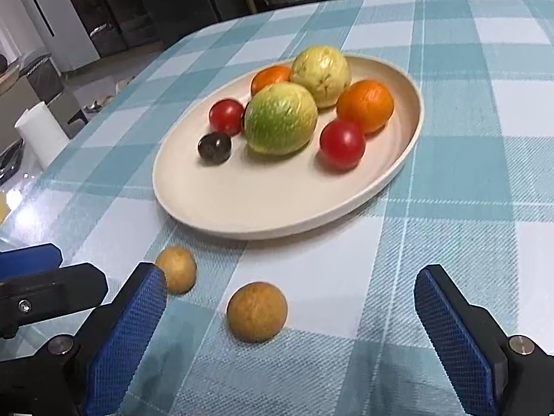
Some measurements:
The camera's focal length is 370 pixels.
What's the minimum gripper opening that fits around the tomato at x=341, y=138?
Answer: 2.9 cm.
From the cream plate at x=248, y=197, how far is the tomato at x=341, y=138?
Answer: 7.5 cm.
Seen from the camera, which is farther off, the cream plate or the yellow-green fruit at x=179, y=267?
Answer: The cream plate.
